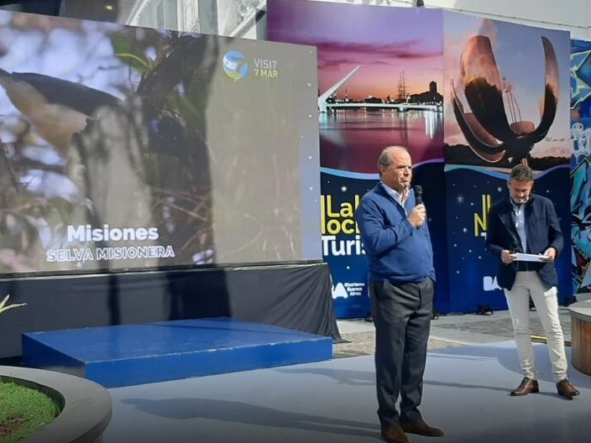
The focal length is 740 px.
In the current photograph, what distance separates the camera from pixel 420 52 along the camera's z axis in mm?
10525

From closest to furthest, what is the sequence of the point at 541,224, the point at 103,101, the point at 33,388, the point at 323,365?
the point at 33,388 < the point at 541,224 < the point at 323,365 < the point at 103,101

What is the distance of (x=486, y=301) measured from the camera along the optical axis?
1099 cm

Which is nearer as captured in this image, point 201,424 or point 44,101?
point 201,424

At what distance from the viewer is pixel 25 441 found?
8.17 feet

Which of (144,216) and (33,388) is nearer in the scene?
(33,388)

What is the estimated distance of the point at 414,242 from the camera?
12.2 feet

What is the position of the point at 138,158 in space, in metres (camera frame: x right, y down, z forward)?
(-1.52, -0.61, 7.12)

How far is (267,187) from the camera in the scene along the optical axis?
7.86 metres

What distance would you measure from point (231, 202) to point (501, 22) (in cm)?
592

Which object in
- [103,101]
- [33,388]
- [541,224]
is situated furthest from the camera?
[103,101]

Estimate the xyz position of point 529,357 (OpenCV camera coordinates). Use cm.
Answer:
(146, 85, 472)

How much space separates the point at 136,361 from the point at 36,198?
7.48 ft

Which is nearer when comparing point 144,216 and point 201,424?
point 201,424

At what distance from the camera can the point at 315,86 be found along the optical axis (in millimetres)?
8273

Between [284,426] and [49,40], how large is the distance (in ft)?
14.7

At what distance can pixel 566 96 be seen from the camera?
39.0ft

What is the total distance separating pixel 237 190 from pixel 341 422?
13.0 feet

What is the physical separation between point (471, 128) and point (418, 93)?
1.06 m

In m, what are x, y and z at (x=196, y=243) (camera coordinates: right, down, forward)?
(-0.99, 0.22, 7.38)

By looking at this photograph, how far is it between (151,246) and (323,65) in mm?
4139

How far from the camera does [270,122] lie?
792 centimetres

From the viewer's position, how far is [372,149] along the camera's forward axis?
33.7ft
